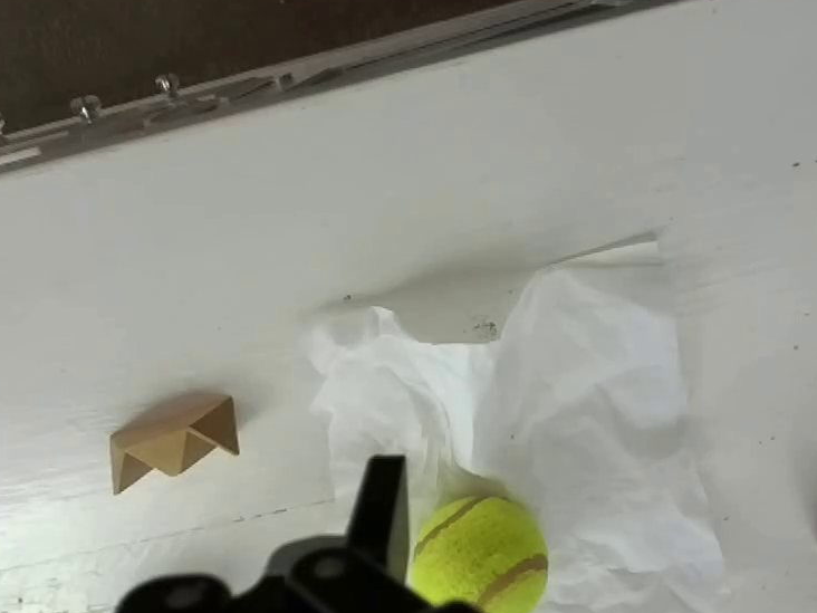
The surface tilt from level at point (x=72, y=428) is 0°.
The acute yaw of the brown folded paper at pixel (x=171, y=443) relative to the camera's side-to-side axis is 22°.
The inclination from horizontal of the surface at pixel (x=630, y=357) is 6°.
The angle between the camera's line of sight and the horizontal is 69°.
